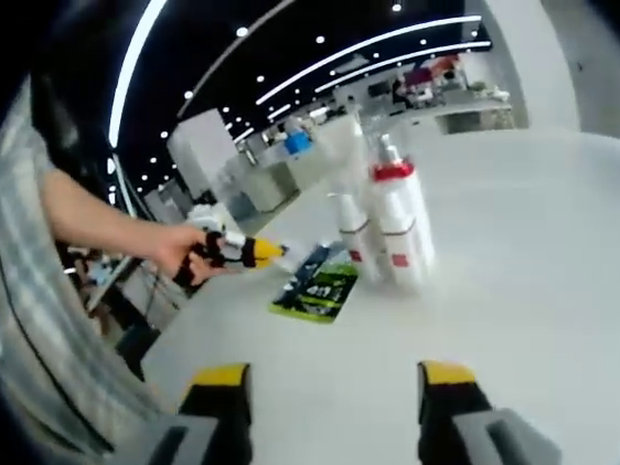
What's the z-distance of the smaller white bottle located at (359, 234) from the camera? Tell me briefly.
Somewhere near 22.6 cm.
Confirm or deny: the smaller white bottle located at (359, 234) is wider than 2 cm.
Yes.
